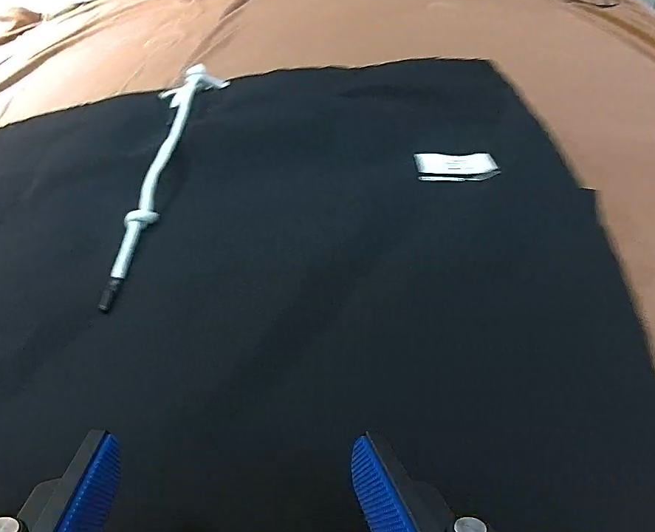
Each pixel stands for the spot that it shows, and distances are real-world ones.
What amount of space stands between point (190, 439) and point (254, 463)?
2.9cm

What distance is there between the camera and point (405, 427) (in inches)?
6.92

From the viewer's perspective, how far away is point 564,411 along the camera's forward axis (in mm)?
174

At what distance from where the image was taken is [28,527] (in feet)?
0.207

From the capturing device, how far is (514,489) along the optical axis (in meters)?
0.154

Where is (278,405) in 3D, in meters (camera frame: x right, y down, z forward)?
(-0.019, 0.058, 0.185)

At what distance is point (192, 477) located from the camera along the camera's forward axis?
6.48 inches

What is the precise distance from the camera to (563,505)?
0.476ft

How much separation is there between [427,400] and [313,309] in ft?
0.218

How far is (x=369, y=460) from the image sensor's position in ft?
0.350

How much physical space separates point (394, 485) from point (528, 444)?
10.3 cm

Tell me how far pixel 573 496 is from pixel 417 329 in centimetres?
10.2

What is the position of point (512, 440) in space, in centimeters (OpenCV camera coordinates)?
(7.8, 6.7, 16.9)

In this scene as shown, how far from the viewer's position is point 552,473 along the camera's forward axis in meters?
0.156

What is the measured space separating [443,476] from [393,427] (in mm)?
29

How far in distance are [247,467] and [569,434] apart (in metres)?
0.136

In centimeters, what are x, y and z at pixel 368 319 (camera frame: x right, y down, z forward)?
(1.9, 2.4, 20.9)

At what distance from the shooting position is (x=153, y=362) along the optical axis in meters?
0.193

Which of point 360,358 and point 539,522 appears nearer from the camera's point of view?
point 539,522
